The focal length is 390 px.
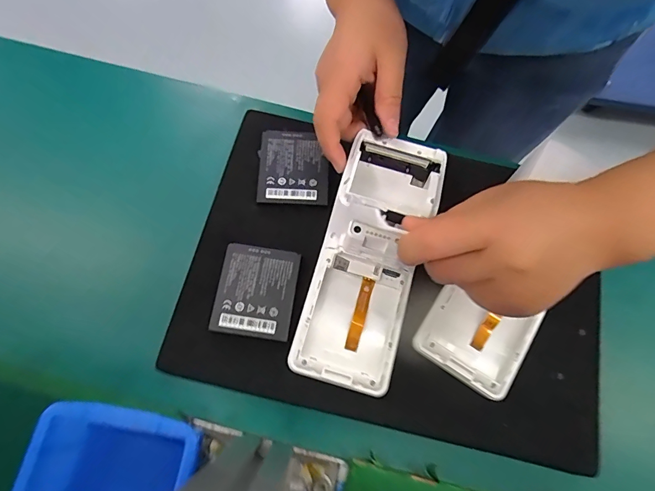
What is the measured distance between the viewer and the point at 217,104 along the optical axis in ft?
2.111

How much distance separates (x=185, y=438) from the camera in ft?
0.793

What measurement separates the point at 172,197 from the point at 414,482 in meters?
0.541

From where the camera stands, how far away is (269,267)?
1.071ft

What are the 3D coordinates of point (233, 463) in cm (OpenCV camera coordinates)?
(-6.9, 15.9, 28.8)

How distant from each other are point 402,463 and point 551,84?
464 mm

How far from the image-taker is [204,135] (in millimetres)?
652

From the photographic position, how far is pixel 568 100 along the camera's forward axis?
50.9 centimetres

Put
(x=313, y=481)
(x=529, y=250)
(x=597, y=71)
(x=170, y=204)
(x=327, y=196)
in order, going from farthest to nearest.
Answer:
1. (x=170, y=204)
2. (x=597, y=71)
3. (x=327, y=196)
4. (x=313, y=481)
5. (x=529, y=250)

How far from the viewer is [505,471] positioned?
1.016 ft

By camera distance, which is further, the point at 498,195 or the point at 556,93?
the point at 556,93

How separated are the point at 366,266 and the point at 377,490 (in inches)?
6.49

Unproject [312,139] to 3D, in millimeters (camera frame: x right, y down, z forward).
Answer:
(-15, -99, 369)

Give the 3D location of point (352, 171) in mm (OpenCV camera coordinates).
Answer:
(19, -58, 307)

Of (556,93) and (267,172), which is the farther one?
(556,93)

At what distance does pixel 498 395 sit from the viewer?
30.1 centimetres

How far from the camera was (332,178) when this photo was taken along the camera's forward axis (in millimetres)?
353

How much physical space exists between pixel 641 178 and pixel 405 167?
15.6 centimetres

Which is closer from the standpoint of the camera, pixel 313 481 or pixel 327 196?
pixel 313 481

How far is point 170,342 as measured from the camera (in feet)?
1.031

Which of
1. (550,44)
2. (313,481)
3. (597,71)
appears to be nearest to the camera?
(313,481)

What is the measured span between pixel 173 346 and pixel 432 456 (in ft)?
0.719

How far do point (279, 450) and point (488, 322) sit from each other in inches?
7.58
